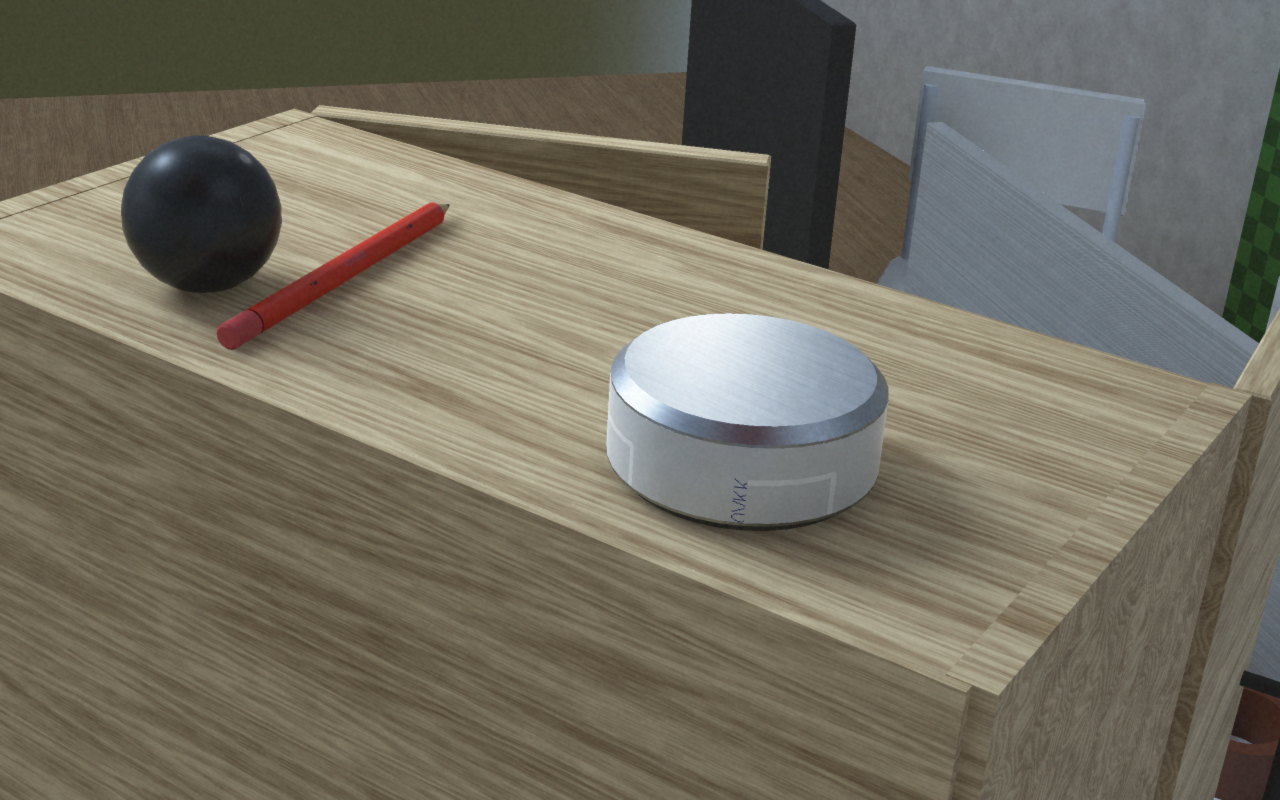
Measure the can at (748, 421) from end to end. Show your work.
Real size ≈ 8.2 cm
Opposite edges: (608, 407), (883, 436)
Apparent size = √((883 − 608)² + (436 − 407)²) = 277 px
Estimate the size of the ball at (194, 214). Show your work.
Real size ≈ 5.5 cm
Opposite edges: (121, 214), (281, 214)
Apparent size = 281 − 121 = 160 px
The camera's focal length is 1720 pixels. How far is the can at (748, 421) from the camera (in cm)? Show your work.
Distance from the camera = focal length × real size / apparent size = 1720 × 8.2 / 277 = 50.9 cm
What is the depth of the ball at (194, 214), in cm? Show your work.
Distance from the camera = focal length × real size / apparent size = 1720 × 5.5 / 160 = 59.1 cm
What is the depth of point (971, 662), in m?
0.453
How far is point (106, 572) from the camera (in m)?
0.651
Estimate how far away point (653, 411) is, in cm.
50.0
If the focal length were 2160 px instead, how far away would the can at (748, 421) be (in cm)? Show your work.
Distance from the camera = focal length × real size / apparent size = 2160 × 8.2 / 277 = 63.9 cm
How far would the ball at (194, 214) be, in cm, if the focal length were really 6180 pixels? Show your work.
Distance from the camera = focal length × real size / apparent size = 6180 × 5.5 / 160 = 212.4 cm
